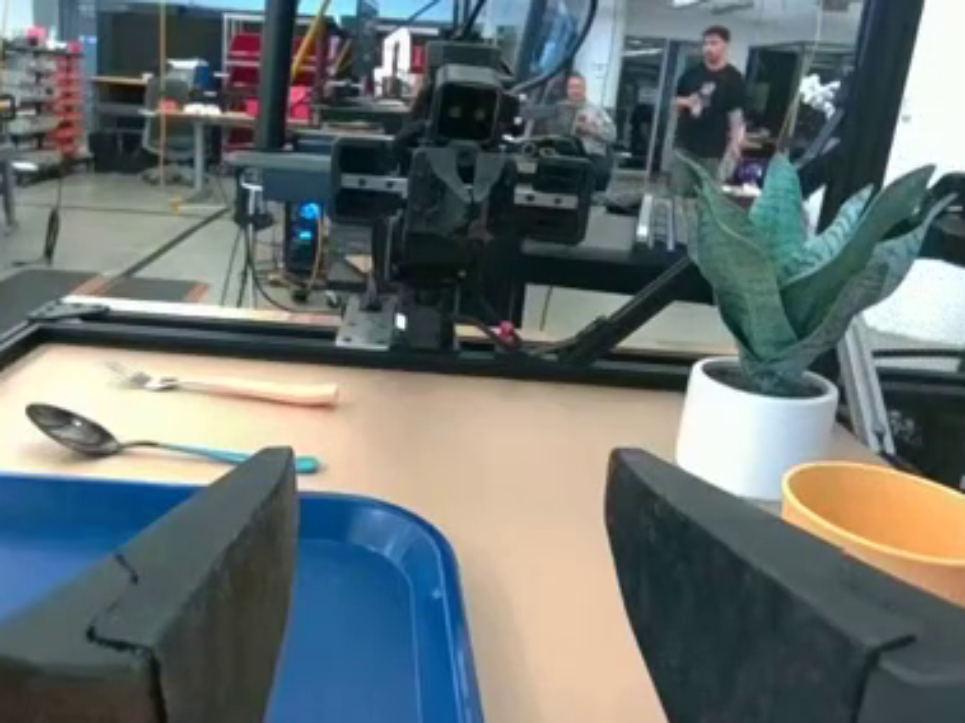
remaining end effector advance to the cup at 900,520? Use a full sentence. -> The fingertips would come level with the cup at 900,520 after a forward move of 21.7 centimeters.
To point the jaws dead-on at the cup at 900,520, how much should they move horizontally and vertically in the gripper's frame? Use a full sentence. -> The sideways and vertical offset from the gripper's axis to the cup at 900,520 is 21.9 centimeters to the right and 14.4 centimeters down.
